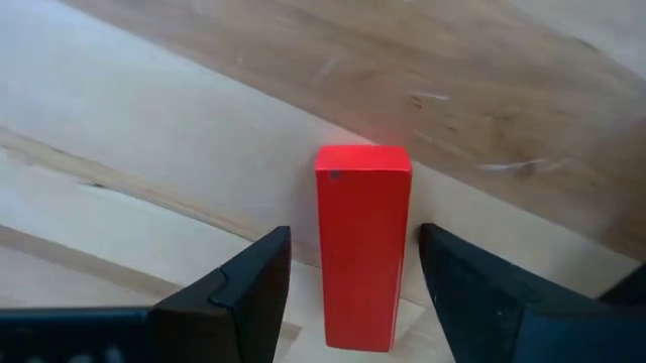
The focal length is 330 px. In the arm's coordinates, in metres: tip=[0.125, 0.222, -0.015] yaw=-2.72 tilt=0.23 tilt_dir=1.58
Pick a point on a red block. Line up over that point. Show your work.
Red block: at (364, 251)
Where the gripper would land: (360, 236)
Gap right in the picture ≈ 0.001 m
Gap up in the picture ≈ 0.008 m, after correcting for the viewing angle (in raw pixels, the point is below the landing spot)
Picture right, in the arm's axes = (cos(yaw), sin(yaw)) = (cos(-2.72), sin(-2.72)) = (-0.912, -0.409)
Picture up, in the arm's axes = (-sin(yaw), cos(yaw)) = (0.409, -0.912)
Move = gap right × picture right + gap up × picture up = 0.001 × (-0.912, -0.409) + 0.008 × (0.409, -0.912) = (0.002, -0.008) m
Goal = tip + move = (0.125, 0.222) + (0.002, -0.008) = (0.127, 0.214) m
Length of the move = √(0.002² + (-0.008)²) = 0.008 m
Lined up already (within 0.02 m)? 0.008 < 0.02, so yes
